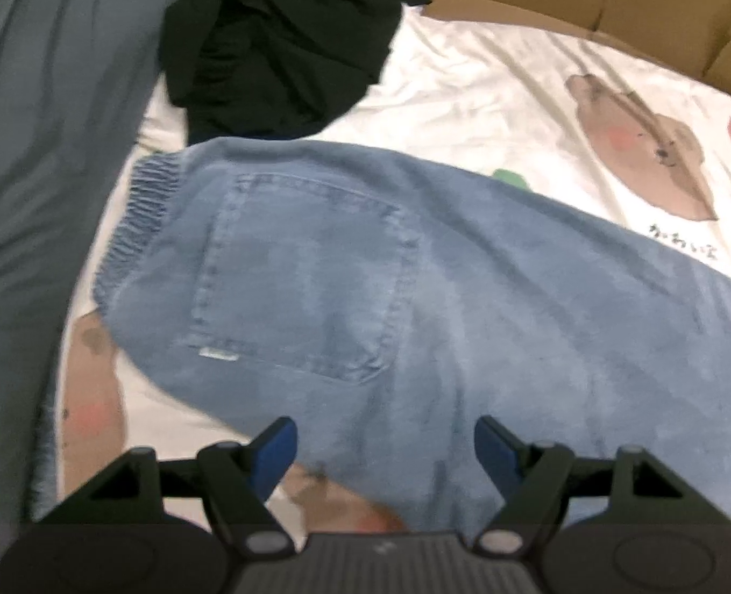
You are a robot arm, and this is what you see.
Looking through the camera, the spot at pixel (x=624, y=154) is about 34.6 centimetres away.
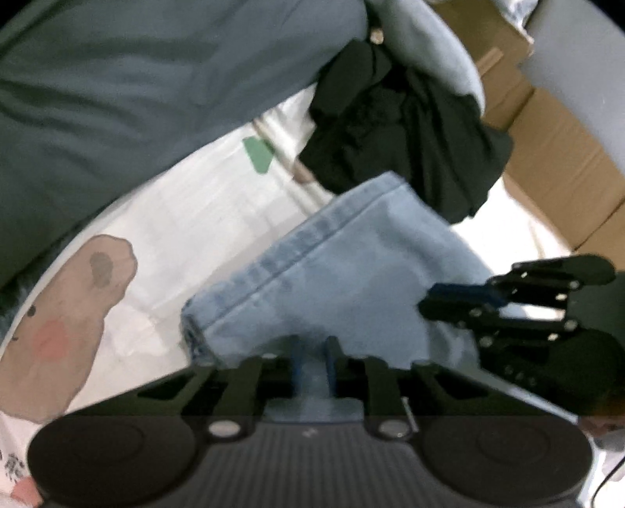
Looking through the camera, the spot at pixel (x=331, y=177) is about 27.3 centimetres away.
